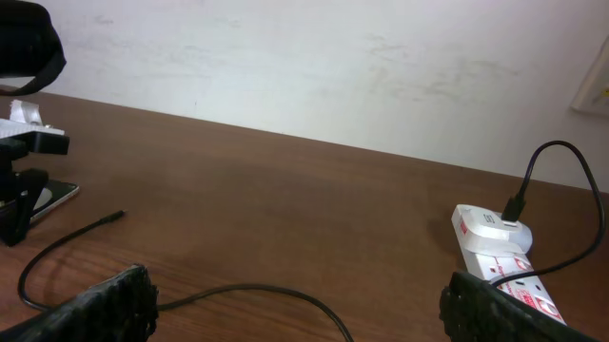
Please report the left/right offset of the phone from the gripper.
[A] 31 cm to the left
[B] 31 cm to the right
A
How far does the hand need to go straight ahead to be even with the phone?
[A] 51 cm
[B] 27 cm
B
